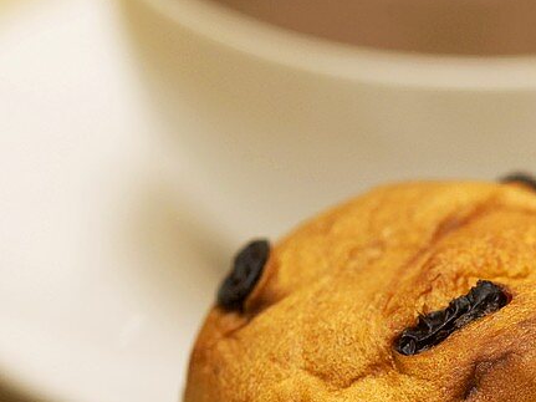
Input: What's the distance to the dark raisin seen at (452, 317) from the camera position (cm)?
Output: Somewhere near 30.6 cm.
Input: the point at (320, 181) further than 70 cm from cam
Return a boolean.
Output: false
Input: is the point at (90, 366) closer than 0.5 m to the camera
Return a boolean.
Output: true
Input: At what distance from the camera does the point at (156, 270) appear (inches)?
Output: Approximately 18.0 in.
